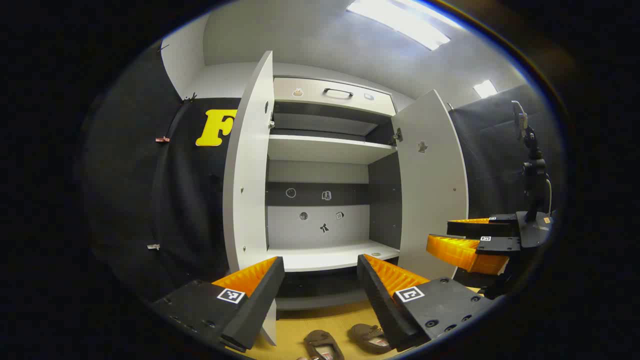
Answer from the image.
Q1. Judging by depth only, is pixel (255, 90) nearer to the viewer than the shoe cabinet located at (327, 150)? Return a boolean.
A1. True

Q2. Check whether the distance from the camera to the drawer located at (334, 94) is below 40 inches. Return a boolean.
A2. True

Q3. Measured from the camera, is pixel (350, 246) farther than pixel (255, 106)? Return a boolean.
A3. True

Q4. What's the depth of pixel (236, 260) in this frame? Roughly is fine.
A4. Its depth is about 6 inches.

Q5. Tell me the distance from the camera to pixel (334, 281). Roughly is fine.
A5. I'd say 24 inches.

Q6. Estimate how far from the lens pixel (368, 200) is. Roughly is fine.
A6. I'd estimate 31 inches.

Q7. Quick one: depth of pixel (279, 118)? Roughly is fine.
A7. 25 inches from the camera.

Q8. What's the as-the-crow-flies distance from the drawer located at (334, 94) to the shoe cabinet located at (327, 150)? Roughly is fine.
A8. Roughly 11 inches in a straight line.

